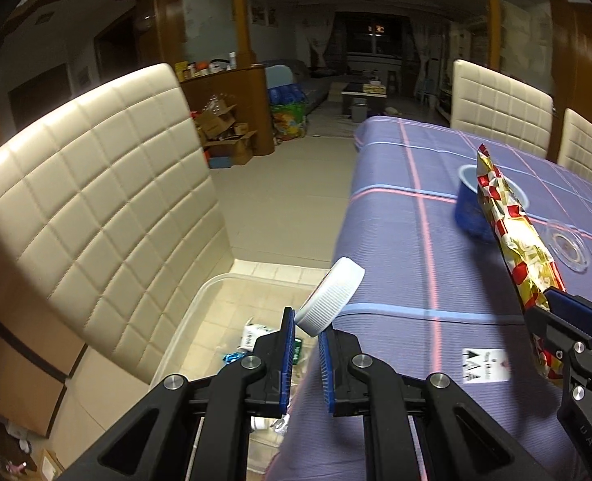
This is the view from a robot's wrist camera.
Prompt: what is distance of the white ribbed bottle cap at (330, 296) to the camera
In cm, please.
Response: Roughly 9.6 centimeters.

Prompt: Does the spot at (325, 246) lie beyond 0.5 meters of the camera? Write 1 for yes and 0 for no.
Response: 1

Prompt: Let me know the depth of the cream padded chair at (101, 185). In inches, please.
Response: Roughly 10.3 inches.

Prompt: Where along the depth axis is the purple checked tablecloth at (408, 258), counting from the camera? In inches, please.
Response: Roughly 7.9 inches.

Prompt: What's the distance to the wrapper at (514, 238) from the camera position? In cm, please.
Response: Roughly 13.0 centimeters.

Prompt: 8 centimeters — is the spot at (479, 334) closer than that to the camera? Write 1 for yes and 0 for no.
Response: 0

